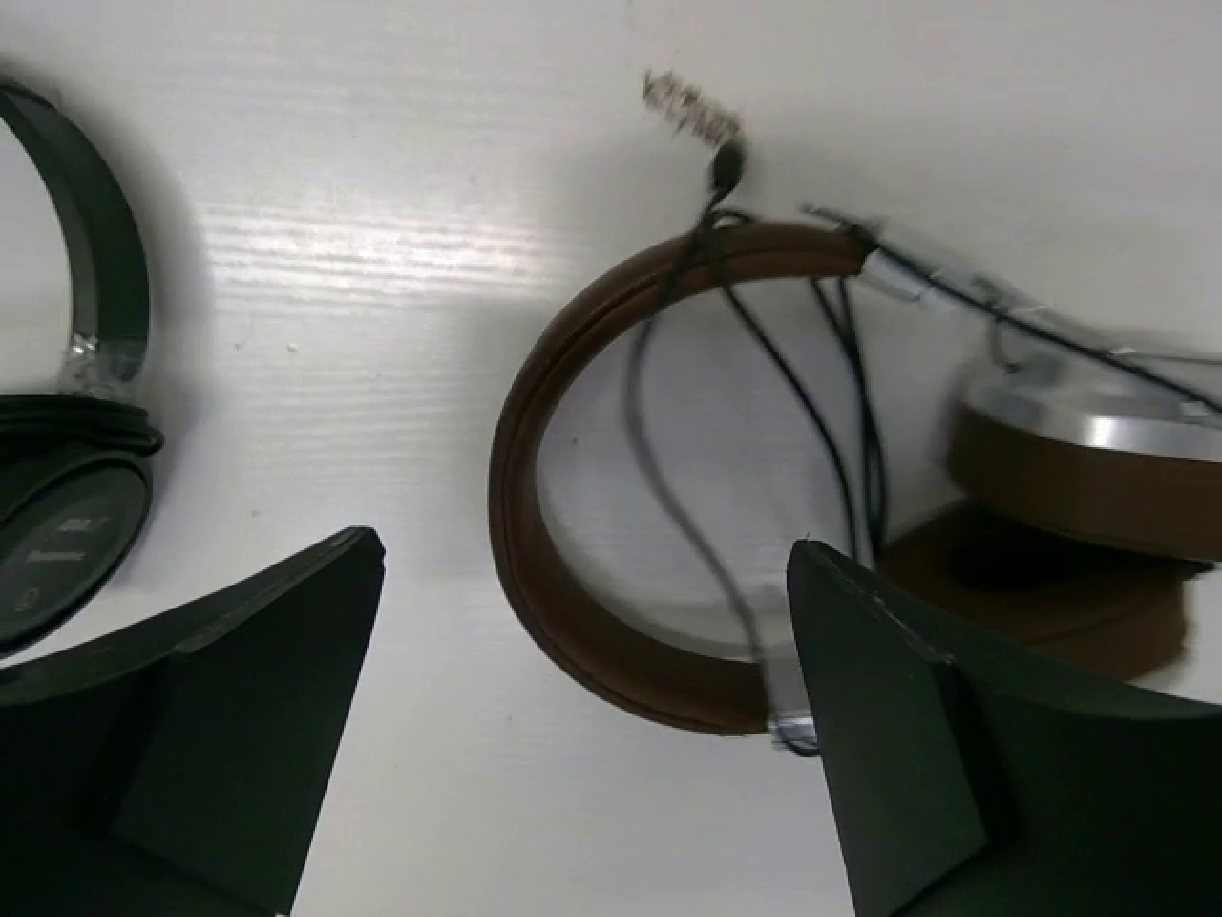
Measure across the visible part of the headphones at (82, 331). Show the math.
True size ≈ 13.5 cm
Opposite edges: (82, 134), (82, 608)
Size in the image = 608 - 134 = 474 px
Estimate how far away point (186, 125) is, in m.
0.206
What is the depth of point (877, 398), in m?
0.233
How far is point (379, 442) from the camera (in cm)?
23.3
